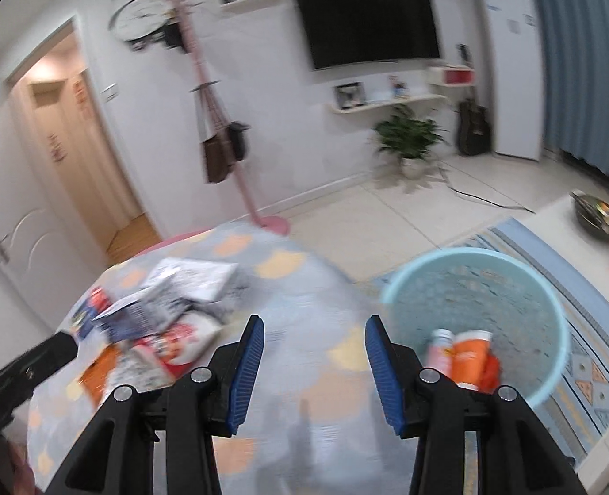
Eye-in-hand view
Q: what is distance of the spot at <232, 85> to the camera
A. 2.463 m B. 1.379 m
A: B. 1.379 m
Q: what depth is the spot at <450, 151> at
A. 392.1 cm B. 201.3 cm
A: B. 201.3 cm
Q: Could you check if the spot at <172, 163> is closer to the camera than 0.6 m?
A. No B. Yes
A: A. No
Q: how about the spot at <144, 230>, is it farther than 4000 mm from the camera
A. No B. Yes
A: A. No
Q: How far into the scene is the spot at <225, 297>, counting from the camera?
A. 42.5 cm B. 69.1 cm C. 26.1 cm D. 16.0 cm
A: C. 26.1 cm
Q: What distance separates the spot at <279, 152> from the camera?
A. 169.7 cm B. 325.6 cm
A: A. 169.7 cm
